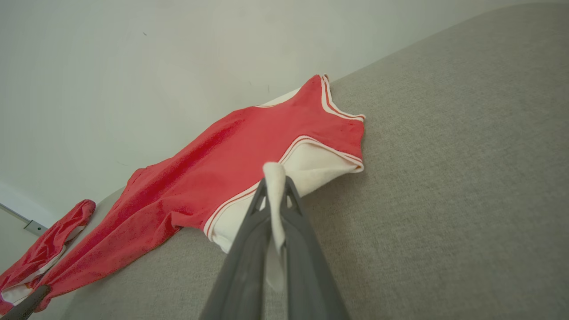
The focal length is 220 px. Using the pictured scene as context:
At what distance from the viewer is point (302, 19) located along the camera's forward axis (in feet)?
1.407

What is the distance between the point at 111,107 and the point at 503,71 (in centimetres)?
76.6

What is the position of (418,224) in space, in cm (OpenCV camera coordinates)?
(8.1, 3.9, 13.0)

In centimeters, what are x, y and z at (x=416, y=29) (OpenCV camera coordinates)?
(26.3, -25.7, 42.2)

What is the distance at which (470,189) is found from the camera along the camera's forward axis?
128 mm

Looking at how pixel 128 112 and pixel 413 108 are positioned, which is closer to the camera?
pixel 413 108

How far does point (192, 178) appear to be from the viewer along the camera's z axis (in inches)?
11.08

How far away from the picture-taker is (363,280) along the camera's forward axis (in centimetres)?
12.5

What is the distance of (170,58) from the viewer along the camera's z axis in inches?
19.33

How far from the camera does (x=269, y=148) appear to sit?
10.10 inches

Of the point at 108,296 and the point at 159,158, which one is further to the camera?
the point at 159,158

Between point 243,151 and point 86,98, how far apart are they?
57.4 centimetres

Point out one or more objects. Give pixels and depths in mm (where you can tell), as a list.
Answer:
- white cloth (273, 178)
- garment (249, 151): 274 mm
- pale wall (134, 66): 506 mm

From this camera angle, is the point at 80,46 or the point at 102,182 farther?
the point at 102,182

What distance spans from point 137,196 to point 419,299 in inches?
12.31

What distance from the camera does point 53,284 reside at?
0.228 meters

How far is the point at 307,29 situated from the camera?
43.9 centimetres

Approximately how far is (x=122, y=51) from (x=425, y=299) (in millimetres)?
659
